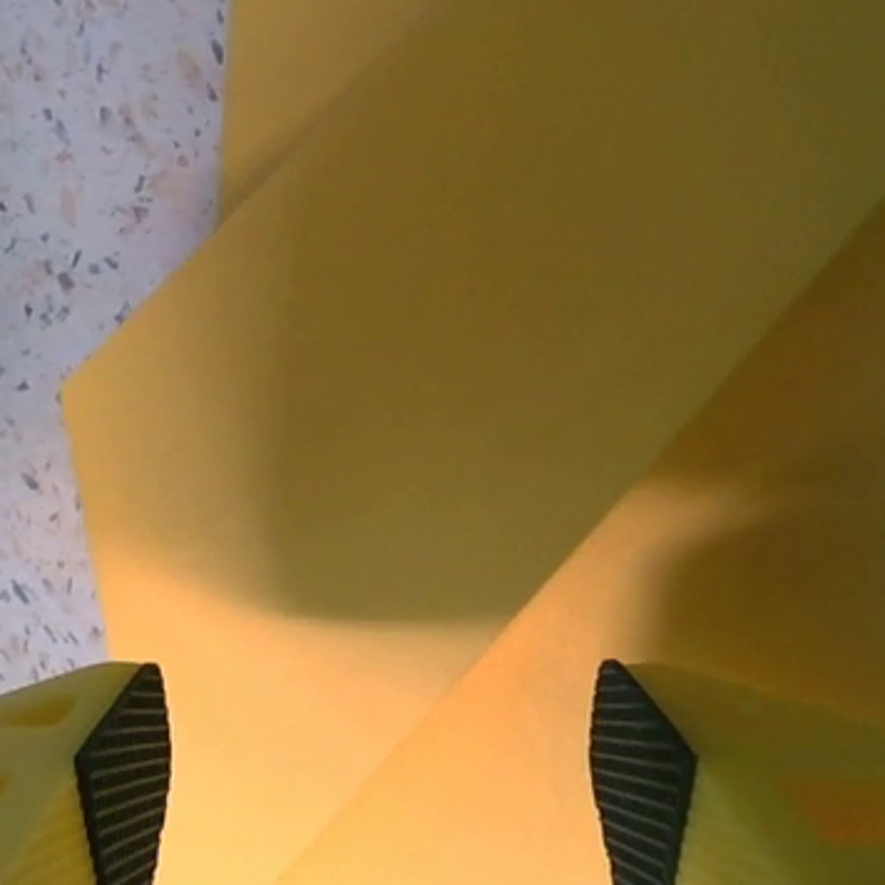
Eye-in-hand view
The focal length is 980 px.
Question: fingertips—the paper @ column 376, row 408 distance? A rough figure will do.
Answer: ~0.03 m.

